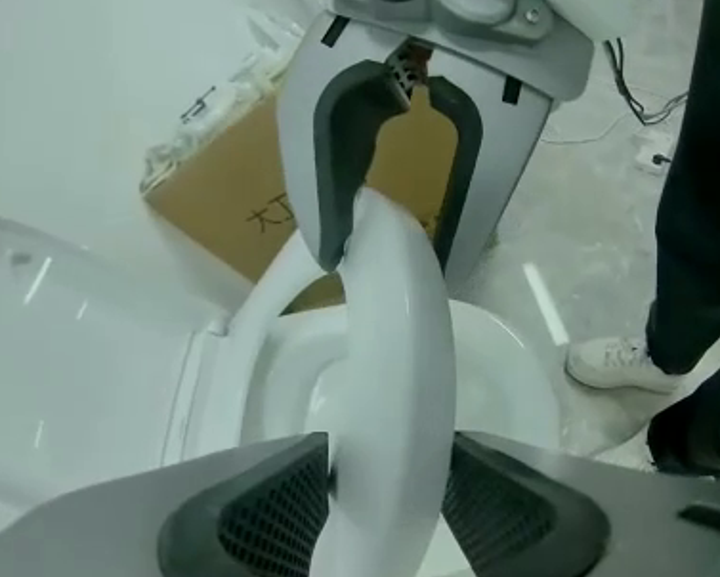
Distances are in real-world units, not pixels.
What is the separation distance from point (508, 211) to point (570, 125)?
1.763ft

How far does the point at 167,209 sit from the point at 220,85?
0.596 metres

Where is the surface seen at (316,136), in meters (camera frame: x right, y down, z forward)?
(-0.018, -0.062, 0.110)

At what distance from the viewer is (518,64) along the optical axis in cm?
7.6

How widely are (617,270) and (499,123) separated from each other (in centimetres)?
81.7

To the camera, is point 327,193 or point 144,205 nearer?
point 327,193

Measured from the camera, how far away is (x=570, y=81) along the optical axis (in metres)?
0.071

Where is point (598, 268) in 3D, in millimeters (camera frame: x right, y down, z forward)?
(639, -57, 632)

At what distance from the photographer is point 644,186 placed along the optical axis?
25.37 inches

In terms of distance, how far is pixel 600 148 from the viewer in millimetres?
781

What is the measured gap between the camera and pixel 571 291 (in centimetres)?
64.5

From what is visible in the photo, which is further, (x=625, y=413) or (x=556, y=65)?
(x=625, y=413)

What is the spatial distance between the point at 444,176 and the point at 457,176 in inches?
23.39

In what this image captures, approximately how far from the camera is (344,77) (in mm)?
98

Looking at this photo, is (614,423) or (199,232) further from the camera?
(199,232)

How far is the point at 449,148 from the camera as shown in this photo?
57.7cm

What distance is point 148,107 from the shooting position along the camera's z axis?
2.397ft

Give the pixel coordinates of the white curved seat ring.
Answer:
(388, 360)
